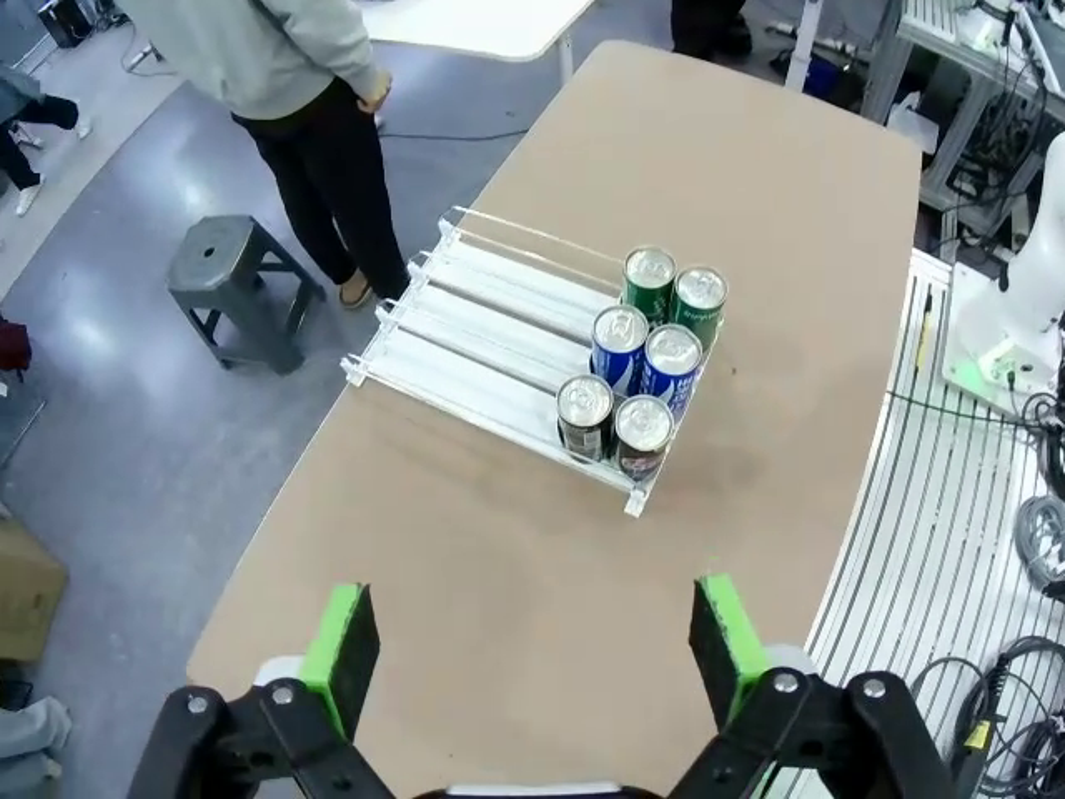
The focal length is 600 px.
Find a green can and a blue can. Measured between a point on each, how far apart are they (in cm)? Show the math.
Green can: pixel (649, 265), depth ≈ 56.6 cm
Blue can: pixel (619, 332), depth ≈ 53.9 cm
Offset across the image ≈ 7.8 cm
Depth offset = 56.6 − 53.9 = 2.7 cm
Straight-line distance = √(offset across the image² + depth offset²) = √(7.8² + 2.7²) = 8.3 cm
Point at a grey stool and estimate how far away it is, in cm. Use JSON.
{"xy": [220, 262], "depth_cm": 141.3}
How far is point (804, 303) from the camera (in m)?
0.694
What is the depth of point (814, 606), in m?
0.555
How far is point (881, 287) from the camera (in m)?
0.696
